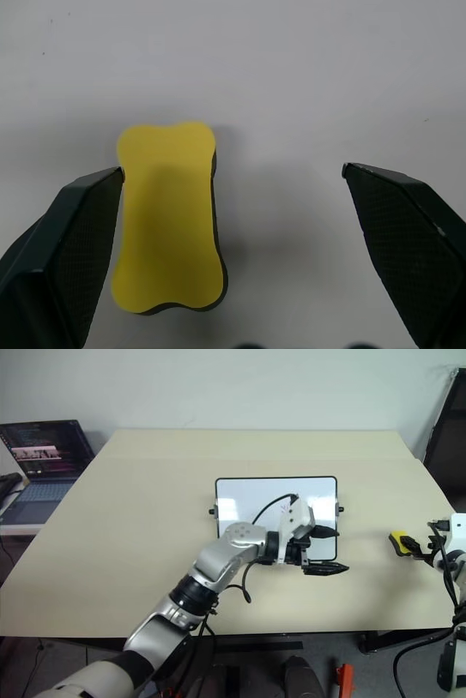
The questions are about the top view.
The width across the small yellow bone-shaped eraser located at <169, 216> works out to 3.0 cm.
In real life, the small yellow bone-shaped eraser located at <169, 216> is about 6.1 cm long.
